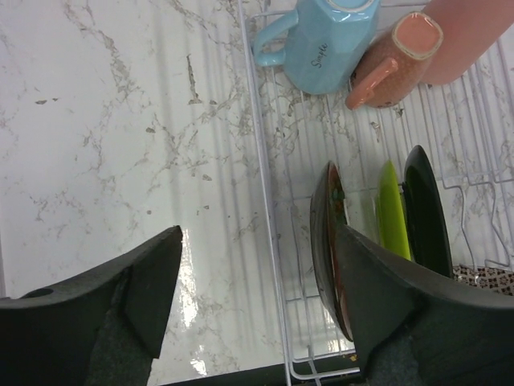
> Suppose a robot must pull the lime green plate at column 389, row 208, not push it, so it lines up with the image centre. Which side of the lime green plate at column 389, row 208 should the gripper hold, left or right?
Left
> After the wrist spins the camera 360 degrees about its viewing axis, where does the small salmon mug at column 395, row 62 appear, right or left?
Right
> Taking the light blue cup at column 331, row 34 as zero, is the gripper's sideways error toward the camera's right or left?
Left
